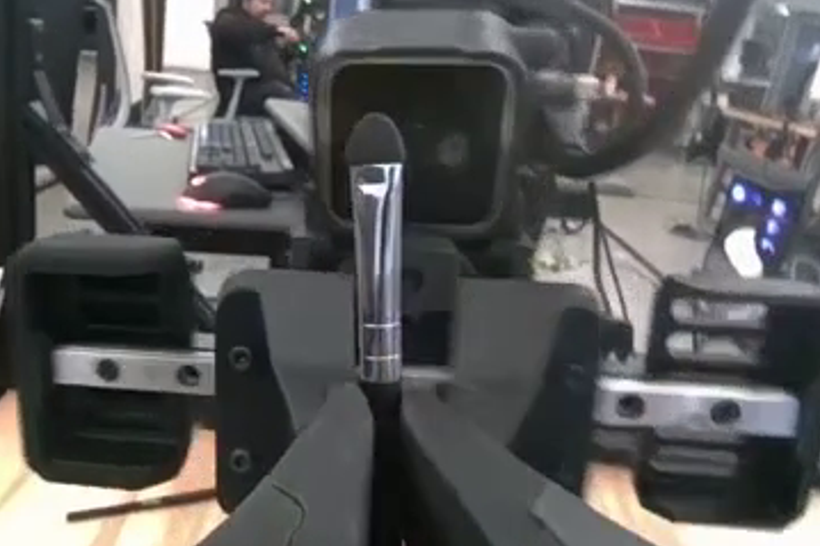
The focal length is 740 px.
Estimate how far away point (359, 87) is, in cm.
16.9
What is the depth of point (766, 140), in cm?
425.1
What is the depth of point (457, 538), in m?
0.074
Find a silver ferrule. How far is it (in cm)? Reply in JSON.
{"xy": [378, 181], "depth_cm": 10.5}
